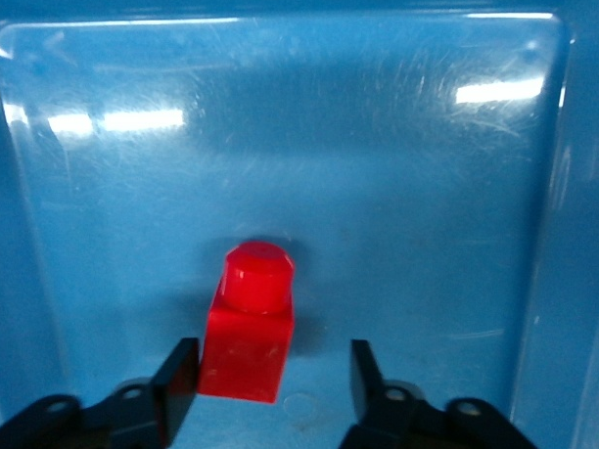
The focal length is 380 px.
### Please report how much more distance separates the camera from the spot at pixel (148, 333) than from the spot at pixel (391, 87). [millimeters]
23 millimeters

### Determine the distance from the spot at pixel (148, 333) to the spot at pixel (143, 148). [millimeters]
82 millimeters

### Report the point-to-point distance between the spot at pixel (179, 264) and the spot at pixel (492, 56). [millimeters]
151 millimeters

### Estimate the distance from the camera to the spot at pixel (62, 35). [millimeters]
135 millimeters

